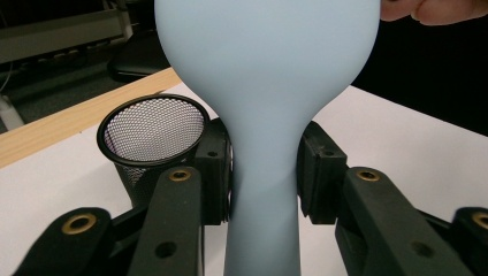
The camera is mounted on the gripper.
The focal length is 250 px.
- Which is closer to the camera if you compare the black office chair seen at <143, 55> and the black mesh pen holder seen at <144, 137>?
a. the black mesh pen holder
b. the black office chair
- a
